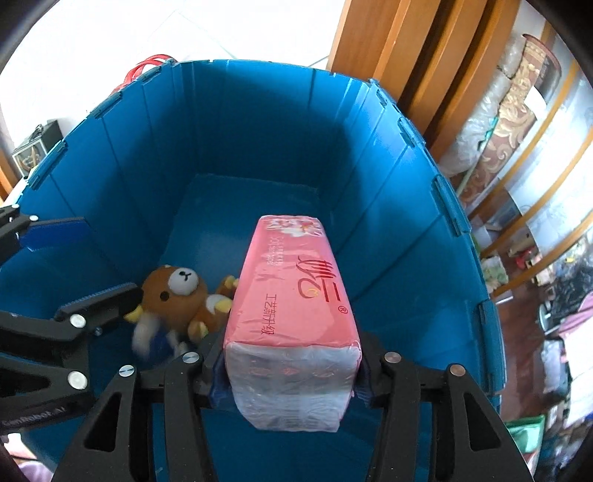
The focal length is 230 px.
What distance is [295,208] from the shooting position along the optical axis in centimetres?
50.3

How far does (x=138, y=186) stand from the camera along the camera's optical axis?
0.283 meters

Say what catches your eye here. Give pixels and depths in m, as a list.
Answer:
- tissue pack [293, 297]: 0.093 m

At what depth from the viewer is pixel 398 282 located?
22.3 centimetres

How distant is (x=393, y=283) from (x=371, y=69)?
24.54 inches

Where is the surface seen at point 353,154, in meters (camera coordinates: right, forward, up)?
(0.106, 0.375, 0.173)

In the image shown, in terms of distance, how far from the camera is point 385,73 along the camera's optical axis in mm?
462

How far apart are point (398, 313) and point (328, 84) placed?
423mm

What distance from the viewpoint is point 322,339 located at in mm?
73

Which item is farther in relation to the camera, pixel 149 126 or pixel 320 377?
pixel 149 126

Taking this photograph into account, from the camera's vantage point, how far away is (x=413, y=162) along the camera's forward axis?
211 millimetres

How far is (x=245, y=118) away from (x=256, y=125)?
0.097 feet

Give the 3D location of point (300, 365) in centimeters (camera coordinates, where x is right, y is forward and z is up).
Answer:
(0.2, 7.2, -3.9)

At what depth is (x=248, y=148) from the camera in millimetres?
477

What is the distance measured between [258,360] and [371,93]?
0.414 metres

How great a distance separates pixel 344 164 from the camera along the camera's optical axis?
416 mm

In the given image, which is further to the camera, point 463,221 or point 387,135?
point 387,135

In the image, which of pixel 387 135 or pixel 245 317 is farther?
pixel 387 135
